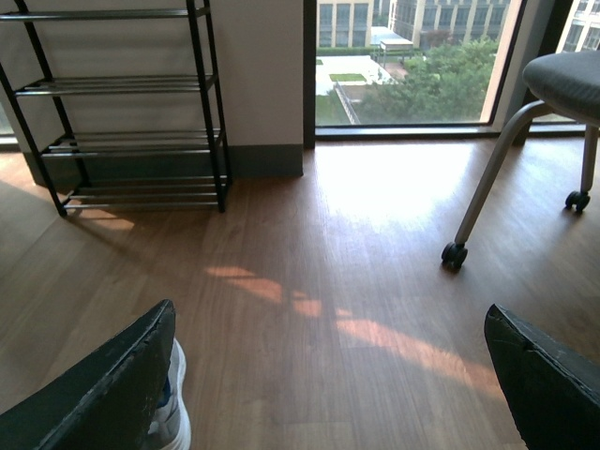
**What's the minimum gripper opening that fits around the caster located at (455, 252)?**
Approximately 5.1 centimetres.

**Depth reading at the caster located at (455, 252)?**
Approximately 89.4 centimetres.

